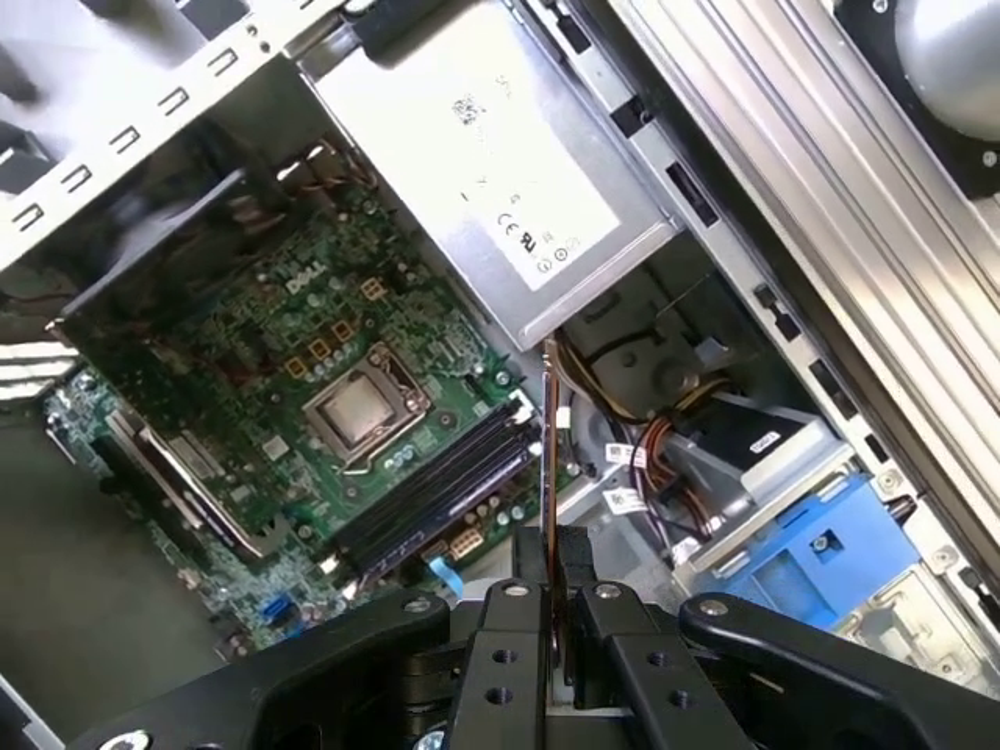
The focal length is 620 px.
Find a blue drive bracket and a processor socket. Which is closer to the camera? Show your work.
Blue drive bracket: pixel (828, 553), depth ≈ 24.2 cm
Processor socket: pixel (377, 399), depth ≈ 38.0 cm
Comparison: 24.2 < 38.0
Closer to the camera: blue drive bracket
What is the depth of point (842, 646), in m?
0.095
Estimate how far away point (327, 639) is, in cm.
9.9
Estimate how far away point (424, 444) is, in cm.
38.7
